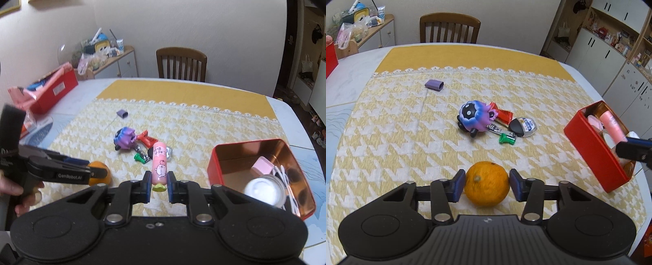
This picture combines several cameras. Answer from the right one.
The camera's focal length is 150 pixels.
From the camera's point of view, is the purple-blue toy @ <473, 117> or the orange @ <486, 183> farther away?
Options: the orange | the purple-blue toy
the purple-blue toy
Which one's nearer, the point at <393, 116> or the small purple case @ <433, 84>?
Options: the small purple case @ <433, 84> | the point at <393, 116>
the point at <393, 116>
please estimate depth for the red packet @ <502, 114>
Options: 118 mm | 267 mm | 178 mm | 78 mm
267 mm
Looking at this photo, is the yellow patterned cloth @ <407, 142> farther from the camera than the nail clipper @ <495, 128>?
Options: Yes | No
No
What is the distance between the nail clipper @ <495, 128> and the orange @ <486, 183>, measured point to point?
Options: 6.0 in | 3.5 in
6.0 in
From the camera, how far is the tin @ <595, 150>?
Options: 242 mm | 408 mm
242 mm
